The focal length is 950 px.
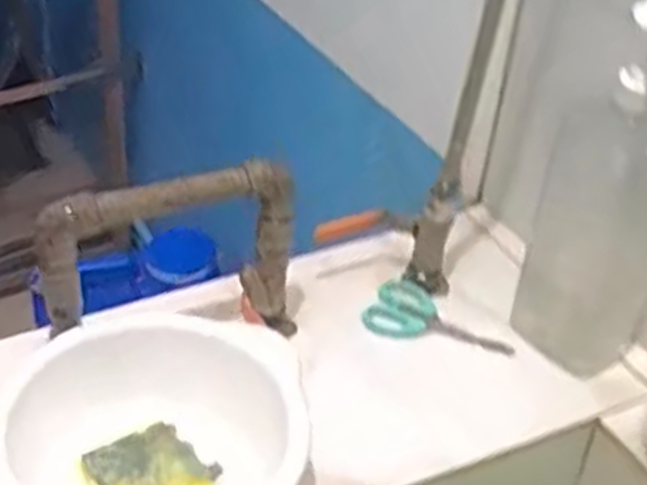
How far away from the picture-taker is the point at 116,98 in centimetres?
200.1

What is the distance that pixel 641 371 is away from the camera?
804 mm

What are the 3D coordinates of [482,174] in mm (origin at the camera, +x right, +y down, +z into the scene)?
(152, -64, 949)

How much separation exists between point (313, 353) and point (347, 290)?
3.29 inches

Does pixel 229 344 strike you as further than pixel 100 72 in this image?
No

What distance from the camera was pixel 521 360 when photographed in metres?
0.797

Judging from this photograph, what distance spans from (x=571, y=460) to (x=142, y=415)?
32.8 centimetres

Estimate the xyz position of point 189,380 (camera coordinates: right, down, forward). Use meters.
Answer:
(-0.095, 0.098, 0.659)

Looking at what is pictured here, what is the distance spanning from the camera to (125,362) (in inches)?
25.59

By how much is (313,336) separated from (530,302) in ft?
0.590

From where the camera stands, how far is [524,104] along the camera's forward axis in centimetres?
90.1

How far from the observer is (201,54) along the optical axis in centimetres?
180.2

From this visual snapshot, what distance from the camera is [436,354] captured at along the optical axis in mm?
786

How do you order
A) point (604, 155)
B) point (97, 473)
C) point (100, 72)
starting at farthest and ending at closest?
point (100, 72) > point (604, 155) > point (97, 473)

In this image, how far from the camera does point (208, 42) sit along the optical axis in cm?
177.6

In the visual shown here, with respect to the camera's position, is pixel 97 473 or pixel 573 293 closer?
pixel 97 473

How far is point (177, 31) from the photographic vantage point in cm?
178.0

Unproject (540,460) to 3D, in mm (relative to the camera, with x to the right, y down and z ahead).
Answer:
(164, 167, 734)

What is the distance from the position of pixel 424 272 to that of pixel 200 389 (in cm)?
26.1

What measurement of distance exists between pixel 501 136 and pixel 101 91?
1.268 m

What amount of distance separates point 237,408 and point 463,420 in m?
0.189

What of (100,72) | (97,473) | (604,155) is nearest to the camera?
(97,473)
